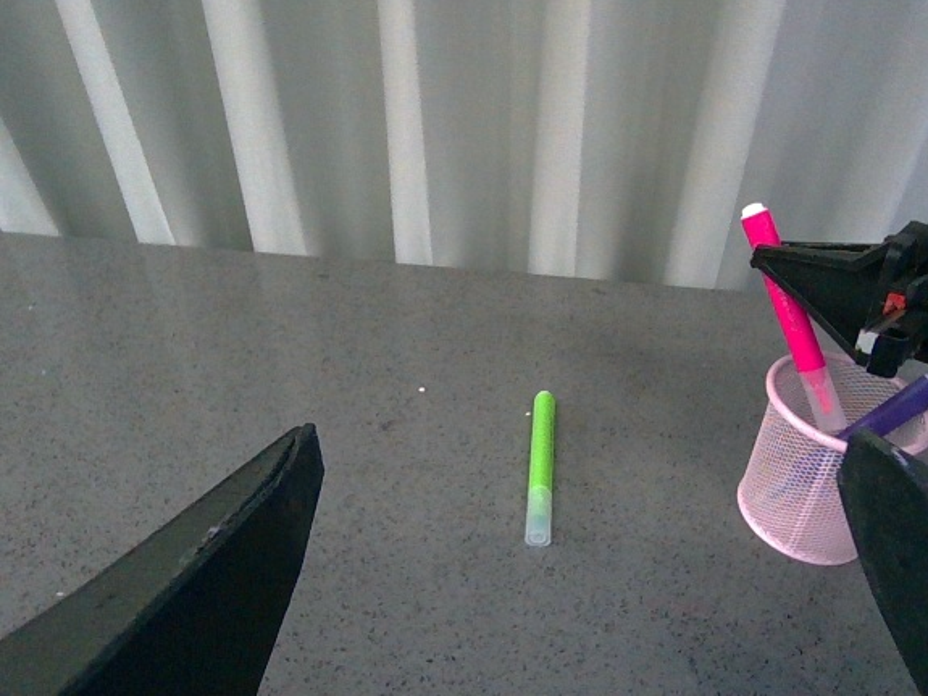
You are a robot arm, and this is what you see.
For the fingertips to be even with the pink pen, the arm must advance 8.7 inches.
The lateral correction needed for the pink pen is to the right.
